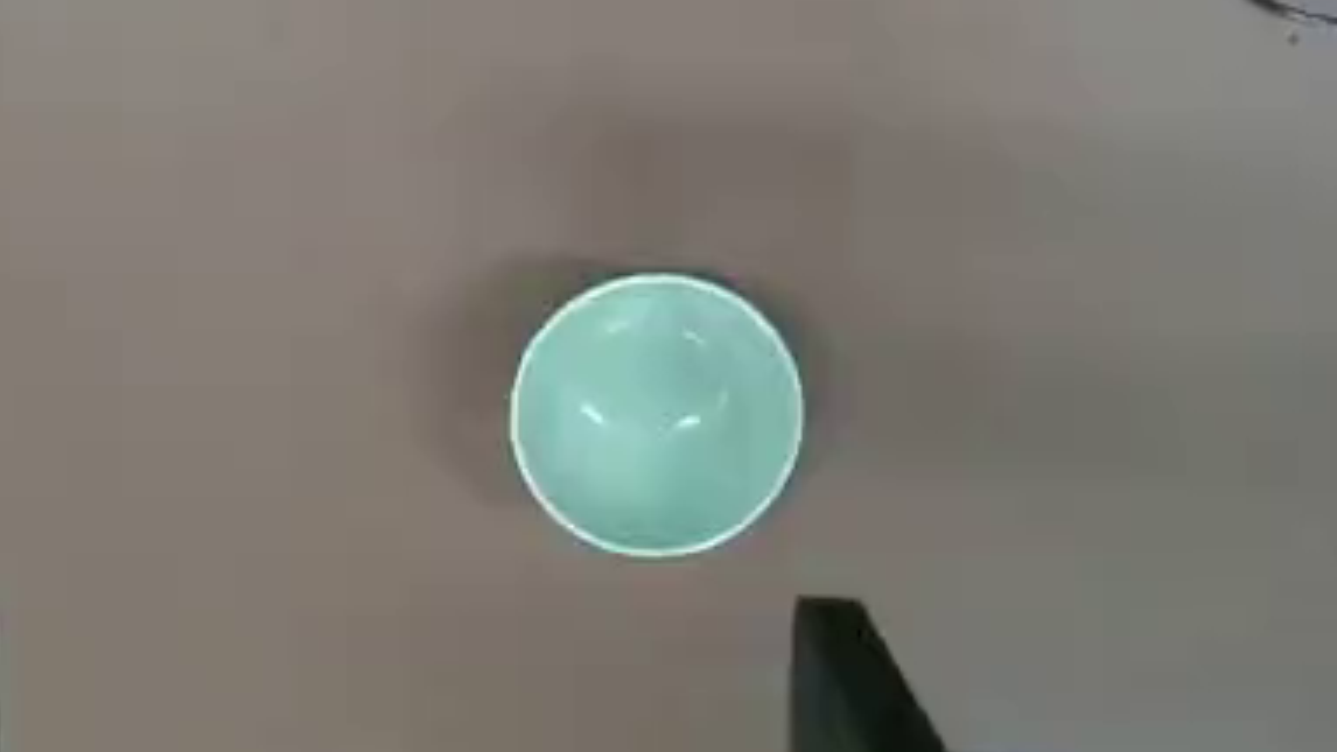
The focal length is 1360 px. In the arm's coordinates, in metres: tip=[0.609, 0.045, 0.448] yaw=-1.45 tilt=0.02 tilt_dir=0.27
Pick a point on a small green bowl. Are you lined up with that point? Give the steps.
Small green bowl: at (656, 389)
Going straight down, the gripper lands at: (473, 188)
Gap right in the picture ≈ 0.079 m
Gap up in the picture ≈ -0.087 m
Picture right, in the arm's axes = (cos(yaw), sin(yaw)) = (cos(-1.45), sin(-1.45)) = (0.121, -0.993)
Picture up, in the arm's axes = (-sin(yaw), cos(yaw)) = (0.993, 0.121)
Move = gap right × picture right + gap up × picture up = 0.079 × (0.121, -0.993) + (-0.087) × (0.993, 0.121) = (-0.077, -0.089) m
Goal = tip + move = (0.609, 0.045) + (-0.077, -0.089) = (0.532, -0.044) m
Length of the move = √((-0.077)² + (-0.089)²) = 0.118 m
Lined up (within 0.02 m)? 0.118 ≥ 0.02, so no
